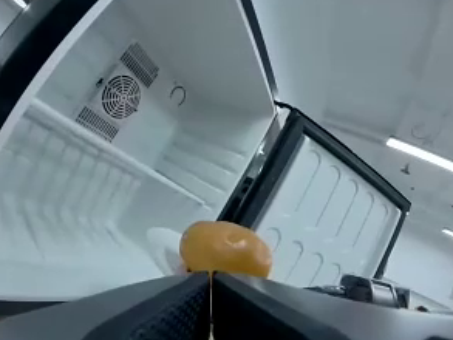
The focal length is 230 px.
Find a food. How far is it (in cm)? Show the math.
Location: (229, 248)
Endpoints: (180, 244), (269, 251)
Span in the image = sqrt((269 - 180)^2 + (251 - 244)^2) = 89 px
Actual span: about 9.0 cm
Distance from the camera = focal length * actual span / span in the image = 230 * 9.0 / 89 = 23.3 cm
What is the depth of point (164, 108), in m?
0.525
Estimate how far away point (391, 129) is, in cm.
355.9
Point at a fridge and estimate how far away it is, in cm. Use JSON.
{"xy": [122, 116], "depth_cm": 44.4}
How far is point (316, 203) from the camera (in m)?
0.465
